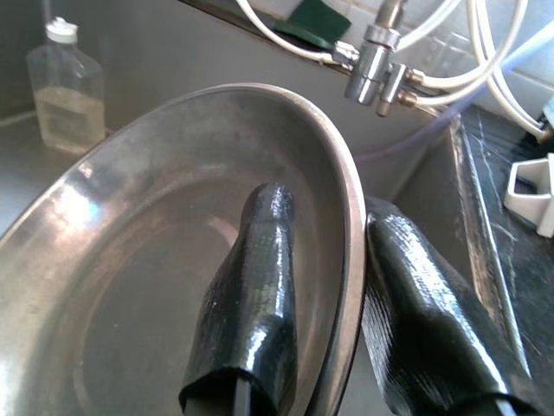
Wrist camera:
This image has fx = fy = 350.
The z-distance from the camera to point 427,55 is 0.36 meters.
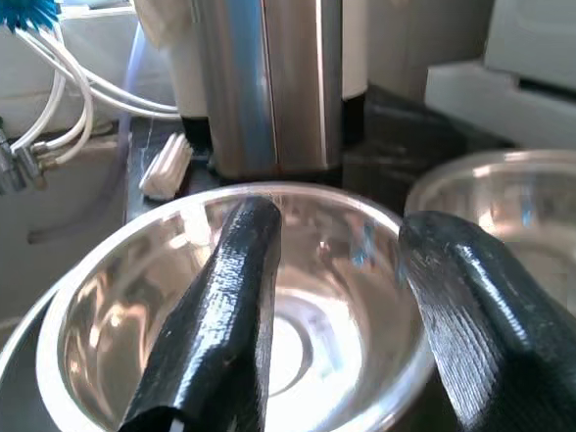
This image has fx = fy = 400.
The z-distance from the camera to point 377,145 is 0.38 meters.
